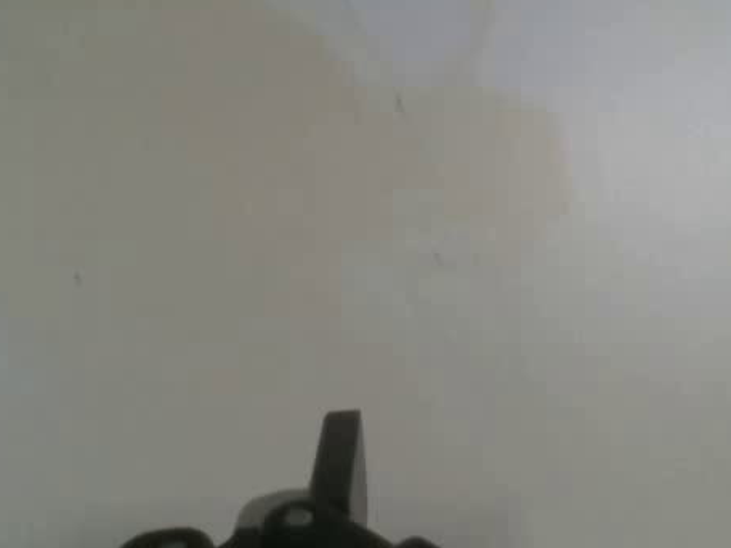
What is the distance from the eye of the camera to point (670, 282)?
31.9cm

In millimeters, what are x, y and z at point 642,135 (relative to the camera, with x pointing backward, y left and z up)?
(-323, -93, 47)

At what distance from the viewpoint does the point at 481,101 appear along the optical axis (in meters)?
0.319

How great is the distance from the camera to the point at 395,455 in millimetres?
306

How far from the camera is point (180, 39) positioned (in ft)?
1.023

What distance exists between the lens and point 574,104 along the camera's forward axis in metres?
0.322

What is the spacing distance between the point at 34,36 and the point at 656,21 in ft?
0.666

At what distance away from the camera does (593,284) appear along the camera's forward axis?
317 mm

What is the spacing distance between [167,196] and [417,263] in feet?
0.269

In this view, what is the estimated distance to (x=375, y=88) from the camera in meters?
0.316

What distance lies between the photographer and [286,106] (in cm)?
31.3

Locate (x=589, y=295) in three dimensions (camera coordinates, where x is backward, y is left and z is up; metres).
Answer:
(-0.316, -0.073, -0.007)

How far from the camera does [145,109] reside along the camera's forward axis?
309 millimetres

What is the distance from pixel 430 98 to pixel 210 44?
73mm

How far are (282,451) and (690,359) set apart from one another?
13.6 cm

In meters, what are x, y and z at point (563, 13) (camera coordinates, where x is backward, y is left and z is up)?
(-0.324, -0.066, 0.088)

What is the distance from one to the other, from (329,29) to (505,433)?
0.143m

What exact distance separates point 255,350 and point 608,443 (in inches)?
4.61
